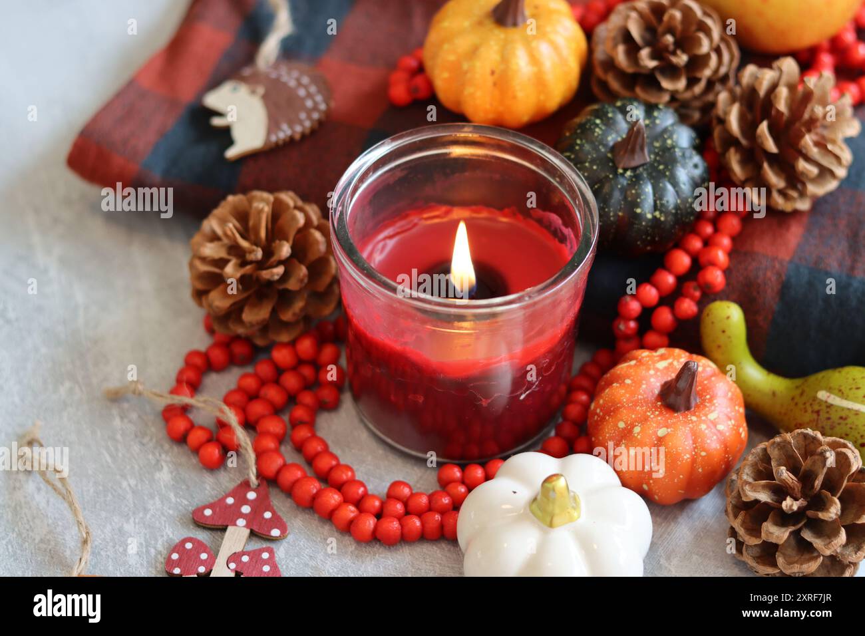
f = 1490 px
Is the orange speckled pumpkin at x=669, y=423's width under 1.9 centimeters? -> Nope.
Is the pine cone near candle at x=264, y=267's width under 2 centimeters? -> Nope.
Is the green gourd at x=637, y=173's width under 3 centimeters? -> Nope.
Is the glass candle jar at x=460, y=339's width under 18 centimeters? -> Yep.
